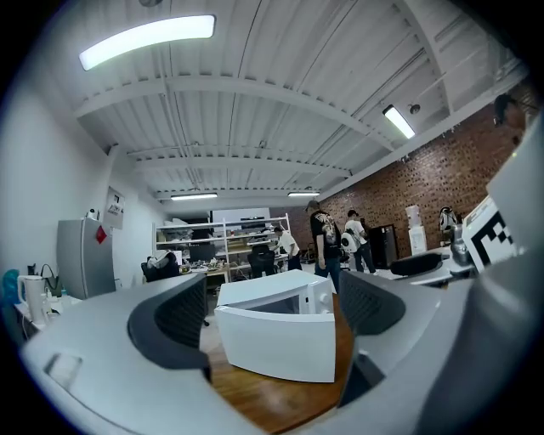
> Tell me how far into the scene the surface at (358, 278) sits, measured from the camera. Measure in centimetres. Roughly is fine. Answer in a sentence.
That's 6 centimetres.
